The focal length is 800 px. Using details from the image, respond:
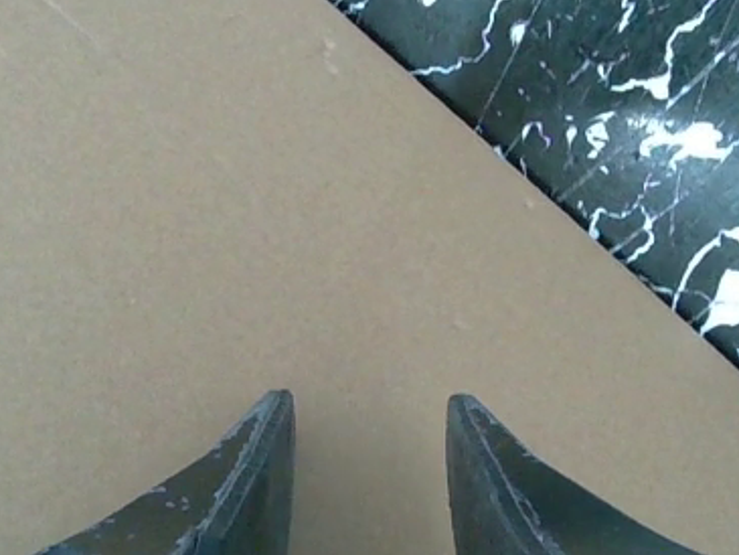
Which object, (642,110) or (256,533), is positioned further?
(642,110)

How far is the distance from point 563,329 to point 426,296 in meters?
0.042

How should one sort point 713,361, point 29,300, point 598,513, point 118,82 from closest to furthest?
1. point 598,513
2. point 29,300
3. point 118,82
4. point 713,361

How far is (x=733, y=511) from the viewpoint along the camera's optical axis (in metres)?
0.197

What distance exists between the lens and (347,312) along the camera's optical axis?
162 mm

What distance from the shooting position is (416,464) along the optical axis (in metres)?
0.152

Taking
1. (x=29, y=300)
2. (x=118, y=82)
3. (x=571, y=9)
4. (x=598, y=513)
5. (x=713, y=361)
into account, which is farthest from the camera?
(x=713, y=361)

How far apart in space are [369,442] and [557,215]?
105 mm

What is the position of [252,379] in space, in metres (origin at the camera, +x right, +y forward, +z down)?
(-0.021, 0.142, 0.018)

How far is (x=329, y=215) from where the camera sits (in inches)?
6.83

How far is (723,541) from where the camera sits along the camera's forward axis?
0.189 m

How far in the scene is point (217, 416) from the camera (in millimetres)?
136

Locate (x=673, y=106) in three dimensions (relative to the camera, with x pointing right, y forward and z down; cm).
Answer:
(8.0, 20.8, -4.5)

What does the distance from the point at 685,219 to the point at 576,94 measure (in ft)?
0.153

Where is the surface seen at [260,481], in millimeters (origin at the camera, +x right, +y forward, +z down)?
(-14, 102, 26)

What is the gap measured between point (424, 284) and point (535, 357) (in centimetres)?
3.3

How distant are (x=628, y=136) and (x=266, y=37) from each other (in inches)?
3.94

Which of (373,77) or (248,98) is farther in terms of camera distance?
(373,77)

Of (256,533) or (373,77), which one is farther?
(373,77)

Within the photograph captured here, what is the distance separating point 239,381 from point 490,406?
0.058 metres

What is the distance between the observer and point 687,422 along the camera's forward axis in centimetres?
20.7

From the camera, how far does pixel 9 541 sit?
10.9 cm

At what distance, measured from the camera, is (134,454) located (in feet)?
0.406
